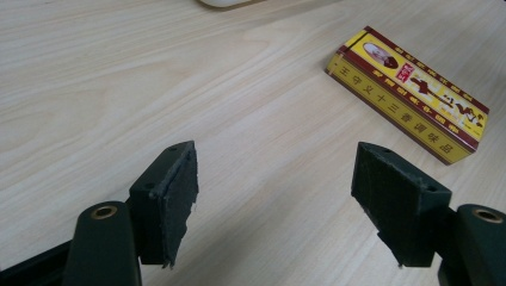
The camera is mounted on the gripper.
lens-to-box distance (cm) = 19
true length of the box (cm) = 12
